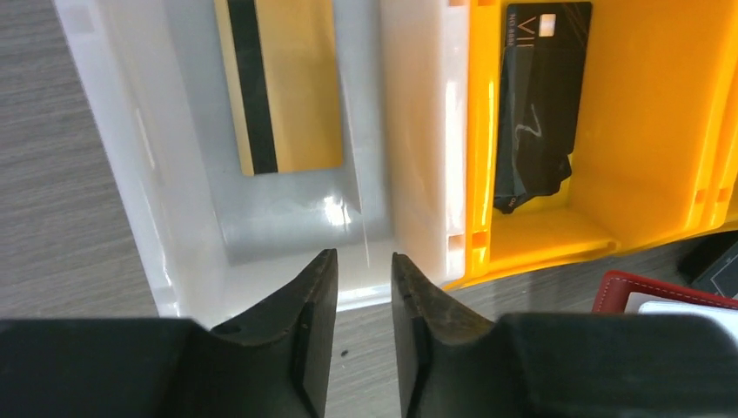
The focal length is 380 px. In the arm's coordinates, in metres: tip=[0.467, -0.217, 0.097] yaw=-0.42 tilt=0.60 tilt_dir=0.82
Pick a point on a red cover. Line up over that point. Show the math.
Red cover: pixel (621, 283)
Spot straight below the gripper: (335, 204)
Error right in the image ≈ 0.140 m
Error up in the image ≈ -0.032 m
Image right, in the arm's axes = (cos(yaw), sin(yaw)) = (cos(-0.42), sin(-0.42)) = (0.913, -0.408)
Image up, in the arm's axes = (-sin(yaw), cos(yaw)) = (0.408, 0.913)
Move = error right × image right + error up × image up = 0.140 × (0.913, -0.408) + (-0.032) × (0.408, 0.913) = (0.115, -0.086) m
New position = tip + move = (0.467, -0.217) + (0.115, -0.086) = (0.582, -0.303) m
Distance to move = √(0.115² + (-0.086)²) = 0.144 m
Lined up before the move (within 0.02 m)? 0.144 ≥ 0.02, so no
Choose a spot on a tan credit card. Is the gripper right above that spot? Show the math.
Tan credit card: pixel (278, 39)
Spot straight below the gripper: (335, 204)
Error right in the image ≈ -0.027 m
Error up in the image ≈ 0.087 m
Image right, in the arm's axes = (cos(yaw), sin(yaw)) = (cos(-0.42), sin(-0.42)) = (0.913, -0.408)
Image up, in the arm's axes = (-sin(yaw), cos(yaw)) = (0.408, 0.913)
Move = error right × image right + error up × image up = -0.027 × (0.913, -0.408) + 0.087 × (0.408, 0.913) = (0.011, 0.090) m
New position = tip + move = (0.467, -0.217) + (0.011, 0.090) = (0.478, -0.127) m
Distance to move = √(0.011² + 0.090²) = 0.091 m
Lined up (within 0.02 m)? 0.091 ≥ 0.02, so no
